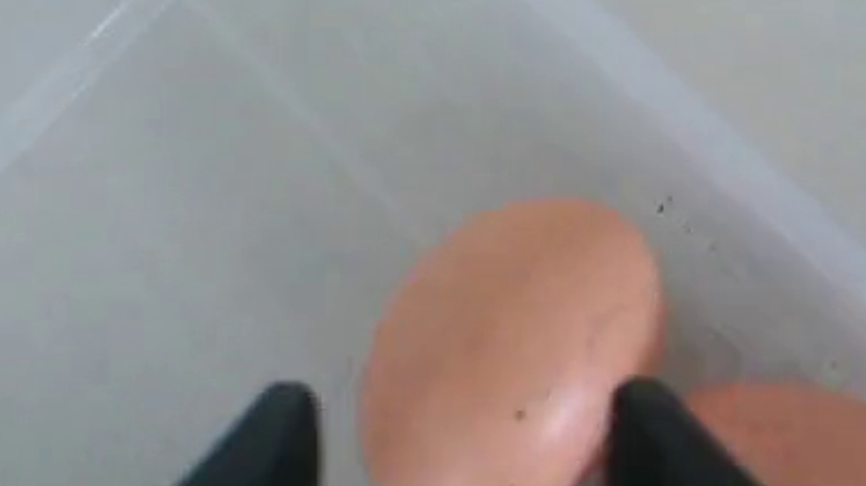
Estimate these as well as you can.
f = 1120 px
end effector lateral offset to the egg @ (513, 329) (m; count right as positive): +0.008
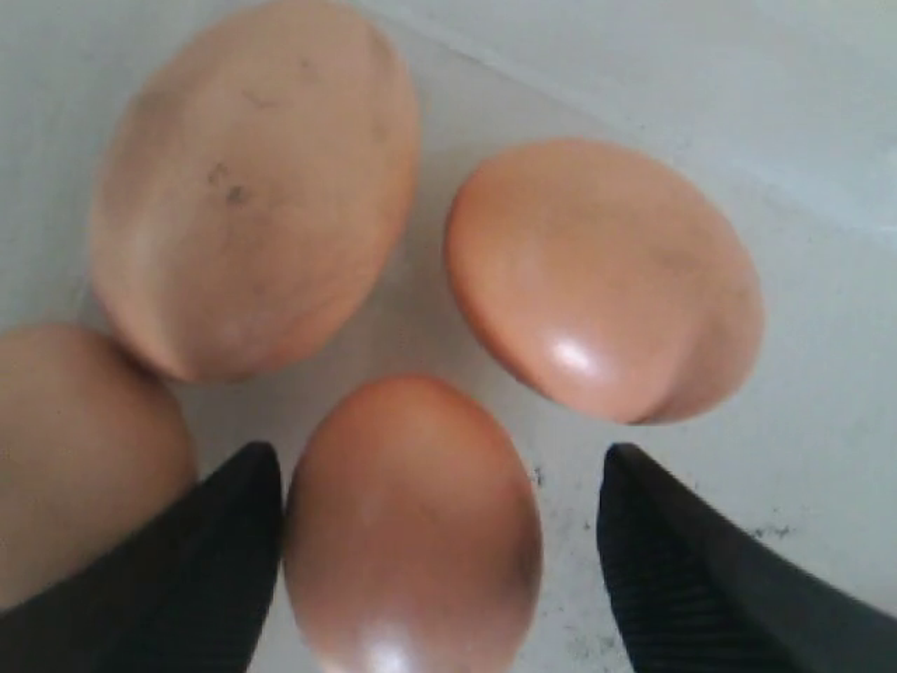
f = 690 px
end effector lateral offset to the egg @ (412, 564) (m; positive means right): -0.004
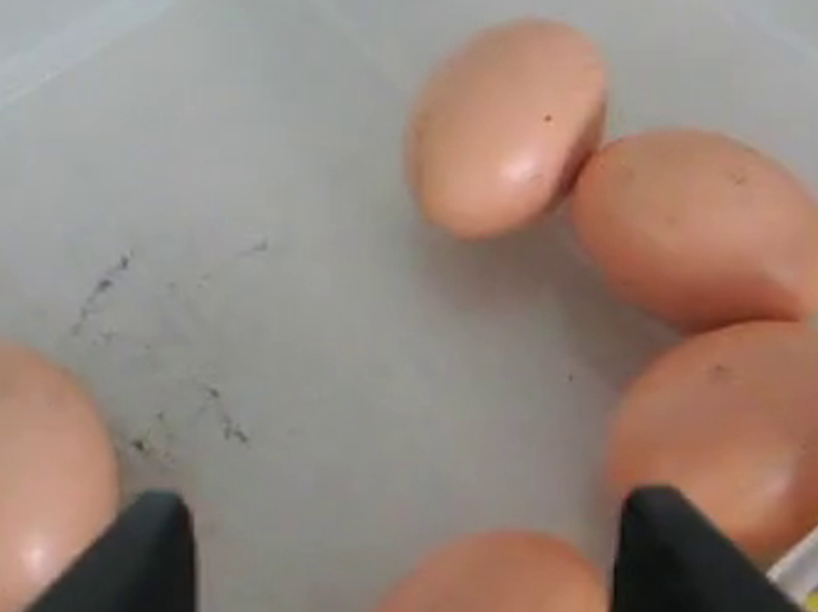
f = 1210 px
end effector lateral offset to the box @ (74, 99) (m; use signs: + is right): -0.088
